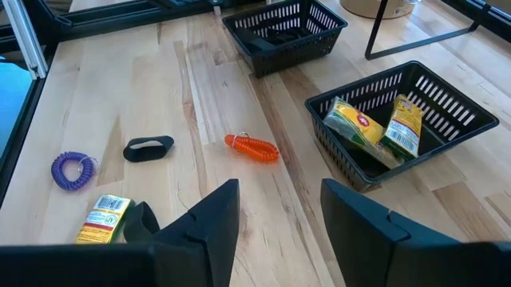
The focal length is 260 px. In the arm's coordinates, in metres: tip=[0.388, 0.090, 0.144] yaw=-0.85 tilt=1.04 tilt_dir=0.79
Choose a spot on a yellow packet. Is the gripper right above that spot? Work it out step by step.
Yellow packet: at (98, 230)
Spot straight below the gripper: (294, 272)
Offset right in the image ~ -0.181 m
Offset up in the image ~ 0.034 m
Image right, in the arm's axes = (cos(yaw), sin(yaw)) = (cos(-0.85), sin(-0.85)) = (0.660, -0.751)
Image up, in the arm's axes = (-sin(yaw), cos(yaw)) = (0.751, 0.660)
Move = offset right * image right + offset up * image up = -0.181 * (0.660, -0.751) + 0.034 * (0.751, 0.660) = (-0.094, 0.158) m
New position = tip + move = (0.388, 0.090) + (-0.094, 0.158) = (0.294, 0.248) m
Distance to move = sqrt((-0.094)**2 + 0.158**2) = 0.184 m
Lined up (within 0.02 m)? 0.184 >= 0.02, so no
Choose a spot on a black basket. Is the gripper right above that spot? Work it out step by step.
Black basket: at (284, 15)
Spot straight below the gripper: (294, 272)
Offset right in the image ~ 0.016 m (measured in the arm's xy plane; from this camera angle, the point appears left of the landing spot)
Offset up in the image ~ 0.382 m
Image right, in the arm's axes = (cos(yaw), sin(yaw)) = (cos(-0.85), sin(-0.85)) = (0.660, -0.751)
Image up, in the arm's axes = (-sin(yaw), cos(yaw)) = (0.751, 0.660)
Move = offset right * image right + offset up * image up = 0.016 * (0.660, -0.751) + 0.382 * (0.751, 0.660) = (0.297, 0.240) m
New position = tip + move = (0.388, 0.090) + (0.297, 0.240) = (0.685, 0.330) m
Distance to move = sqrt(0.297**2 + 0.240**2) = 0.382 m
Lined up (within 0.02 m)? 0.382 >= 0.02, so no
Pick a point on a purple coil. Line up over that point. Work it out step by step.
Purple coil: at (77, 156)
Spot straight below the gripper: (294, 272)
Offset right in the image ~ -0.251 m
Offset up in the image ~ 0.128 m
Image right, in the arm's axes = (cos(yaw), sin(yaw)) = (cos(-0.85), sin(-0.85)) = (0.660, -0.751)
Image up, in the arm's axes = (-sin(yaw), cos(yaw)) = (0.751, 0.660)
Move = offset right * image right + offset up * image up = -0.251 * (0.660, -0.751) + 0.128 * (0.751, 0.660) = (-0.070, 0.273) m
New position = tip + move = (0.388, 0.090) + (-0.070, 0.273) = (0.318, 0.363) m
Distance to move = sqrt((-0.070)**2 + 0.273**2) = 0.282 m
Lined up already (within 0.02 m)? 0.282 >= 0.02, so no
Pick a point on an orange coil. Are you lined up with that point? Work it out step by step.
Orange coil: at (261, 151)
Spot straight below the gripper: (294, 272)
Offset right in the image ~ -0.027 m
Offset up in the image ~ 0.126 m
Image right, in the arm's axes = (cos(yaw), sin(yaw)) = (cos(-0.85), sin(-0.85)) = (0.660, -0.751)
Image up, in the arm's axes = (-sin(yaw), cos(yaw)) = (0.751, 0.660)
Move = offset right * image right + offset up * image up = -0.027 * (0.660, -0.751) + 0.126 * (0.751, 0.660) = (0.077, 0.103) m
New position = tip + move = (0.388, 0.090) + (0.077, 0.103) = (0.465, 0.193) m
Distance to move = sqrt(0.077**2 + 0.103**2) = 0.129 m
Lined up (within 0.02 m)? 0.129 >= 0.02, so no
